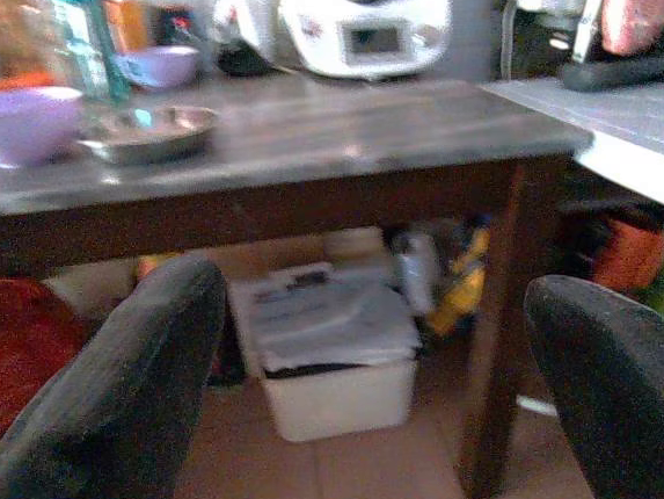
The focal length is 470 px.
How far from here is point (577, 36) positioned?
804 mm

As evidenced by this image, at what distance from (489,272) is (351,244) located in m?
0.496

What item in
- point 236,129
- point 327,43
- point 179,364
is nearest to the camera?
point 179,364

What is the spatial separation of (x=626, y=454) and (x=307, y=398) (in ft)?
3.240

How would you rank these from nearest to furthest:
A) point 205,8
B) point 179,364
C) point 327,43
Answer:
1. point 179,364
2. point 327,43
3. point 205,8

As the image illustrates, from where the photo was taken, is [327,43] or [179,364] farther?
[327,43]

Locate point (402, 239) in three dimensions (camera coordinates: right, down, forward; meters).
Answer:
(0.167, -0.022, 1.105)

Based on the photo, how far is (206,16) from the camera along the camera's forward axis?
0.994m

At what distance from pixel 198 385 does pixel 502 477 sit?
37.01 inches

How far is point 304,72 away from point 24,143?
0.607 m

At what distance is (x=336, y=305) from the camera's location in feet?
3.393

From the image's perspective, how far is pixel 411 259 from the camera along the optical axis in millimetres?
1066

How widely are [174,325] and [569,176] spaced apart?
558 mm

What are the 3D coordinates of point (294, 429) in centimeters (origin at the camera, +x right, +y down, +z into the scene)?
(-8.3, 40.8, 105.8)

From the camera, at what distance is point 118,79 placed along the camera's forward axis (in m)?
0.809

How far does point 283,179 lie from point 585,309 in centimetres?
41.4

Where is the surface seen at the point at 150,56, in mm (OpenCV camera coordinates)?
(-349, -370, 914)

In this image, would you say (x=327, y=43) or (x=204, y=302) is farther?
(x=327, y=43)

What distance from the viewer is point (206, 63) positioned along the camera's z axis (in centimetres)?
102.2

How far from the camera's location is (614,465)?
0.070m

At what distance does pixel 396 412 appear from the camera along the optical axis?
106.2 centimetres

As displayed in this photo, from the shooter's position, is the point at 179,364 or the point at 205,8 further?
the point at 205,8

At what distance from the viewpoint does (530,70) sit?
93.6 cm
